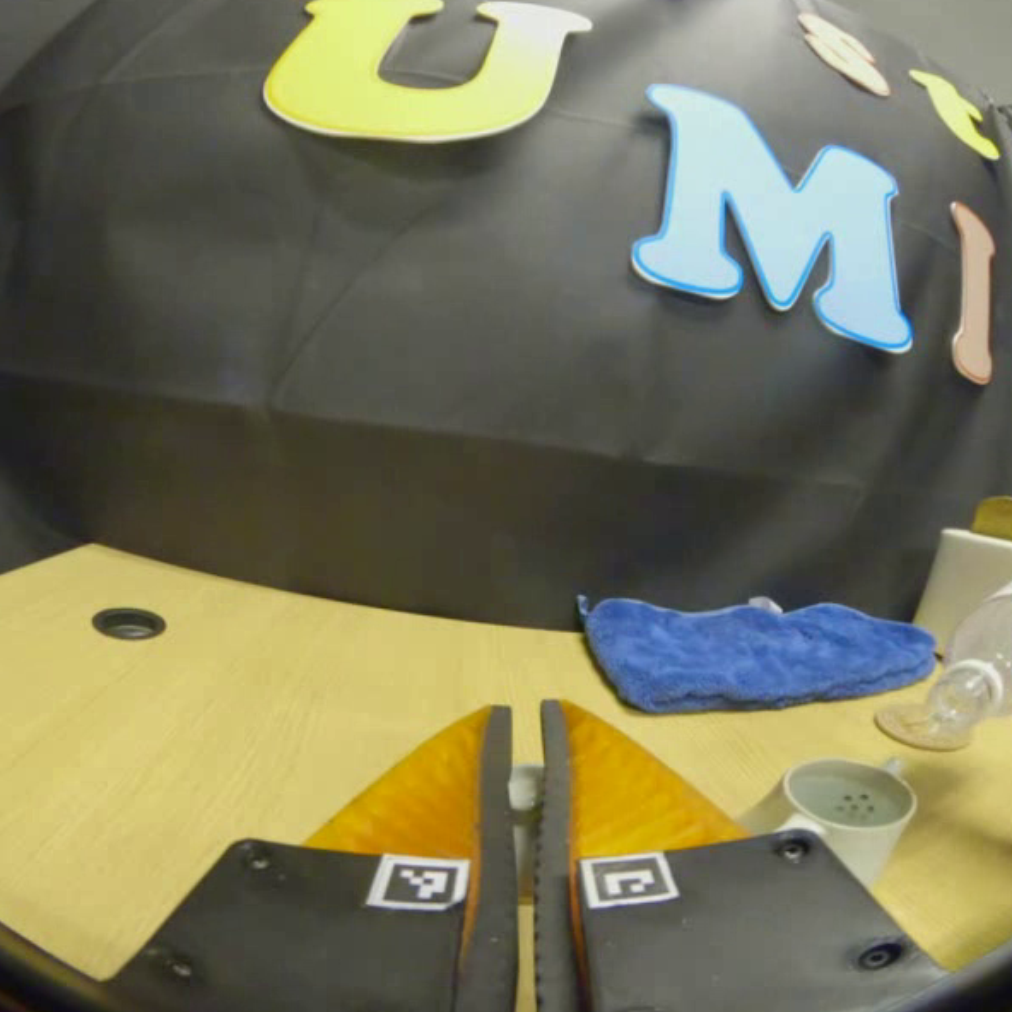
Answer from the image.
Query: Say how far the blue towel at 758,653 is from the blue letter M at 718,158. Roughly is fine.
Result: 579 mm
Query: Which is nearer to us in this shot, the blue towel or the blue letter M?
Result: The blue towel
